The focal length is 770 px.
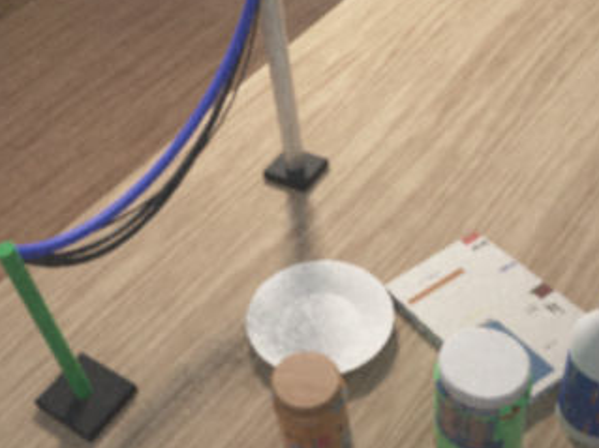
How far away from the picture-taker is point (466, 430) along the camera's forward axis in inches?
23.90

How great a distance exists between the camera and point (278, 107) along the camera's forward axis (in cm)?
88.8

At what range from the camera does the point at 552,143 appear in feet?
3.134

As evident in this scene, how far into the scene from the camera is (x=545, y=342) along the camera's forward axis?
738mm

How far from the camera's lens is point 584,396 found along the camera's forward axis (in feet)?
2.091

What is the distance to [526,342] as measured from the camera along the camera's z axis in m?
0.740

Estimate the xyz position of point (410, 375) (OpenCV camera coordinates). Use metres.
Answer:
(0.104, 0.145, 0.744)

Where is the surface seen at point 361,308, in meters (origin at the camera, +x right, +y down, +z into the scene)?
(0.062, 0.087, 0.800)

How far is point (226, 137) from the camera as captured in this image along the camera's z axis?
104.1 centimetres

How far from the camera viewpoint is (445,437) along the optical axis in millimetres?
638

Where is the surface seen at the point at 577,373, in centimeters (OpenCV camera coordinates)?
(21.7, 11.8, 63.0)

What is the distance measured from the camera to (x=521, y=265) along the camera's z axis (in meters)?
0.806
